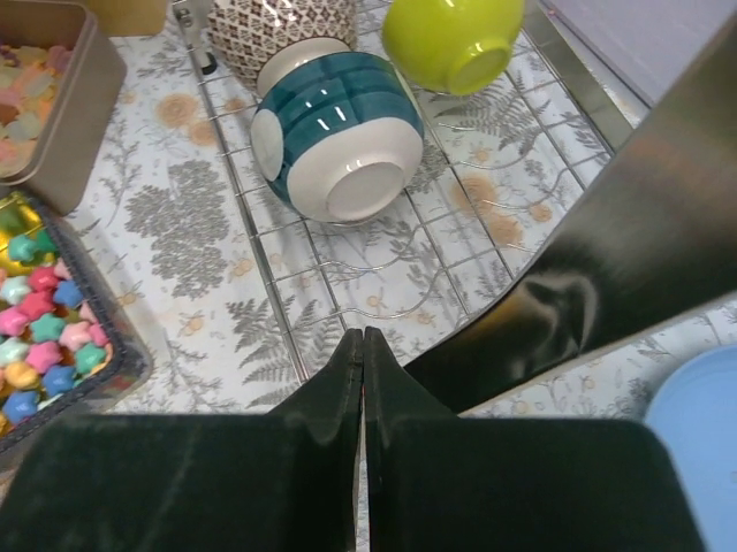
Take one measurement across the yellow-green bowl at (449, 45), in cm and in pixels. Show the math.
Real size ≈ 9.1 cm
Edges: (385, 47), (511, 47)
Size in pixels = 511 − 385 = 126 px
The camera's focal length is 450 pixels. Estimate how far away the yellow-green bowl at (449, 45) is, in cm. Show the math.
Distance = focal length × real size ÷ size in pixels = 450 × 9.1 ÷ 126 = 32.5 cm
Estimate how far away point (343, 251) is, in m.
0.37
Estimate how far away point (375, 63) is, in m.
0.27
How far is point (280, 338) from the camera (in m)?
0.35
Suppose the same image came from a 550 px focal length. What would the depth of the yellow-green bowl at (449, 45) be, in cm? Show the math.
Distance = focal length × real size ÷ size in pixels = 550 × 9.1 ÷ 126 = 39.7 cm
